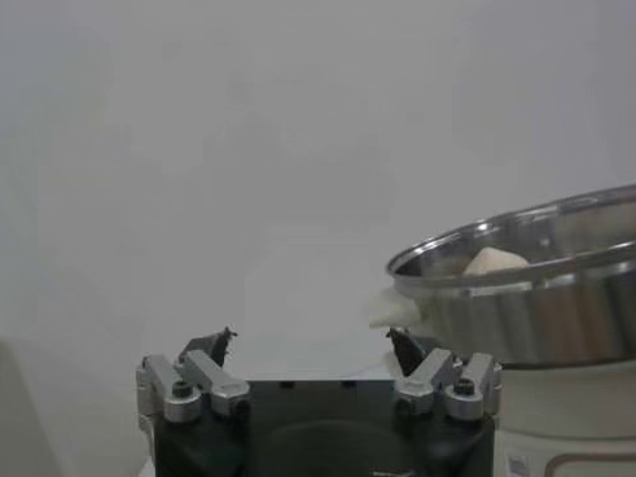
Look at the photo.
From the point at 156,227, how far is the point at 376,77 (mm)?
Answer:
439
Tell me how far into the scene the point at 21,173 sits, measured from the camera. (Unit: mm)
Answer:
644
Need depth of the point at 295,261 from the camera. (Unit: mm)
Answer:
715
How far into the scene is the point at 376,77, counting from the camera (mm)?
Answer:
719
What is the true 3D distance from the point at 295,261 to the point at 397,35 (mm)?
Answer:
408
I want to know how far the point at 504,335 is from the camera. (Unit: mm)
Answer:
310
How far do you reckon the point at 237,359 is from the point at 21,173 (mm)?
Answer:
462
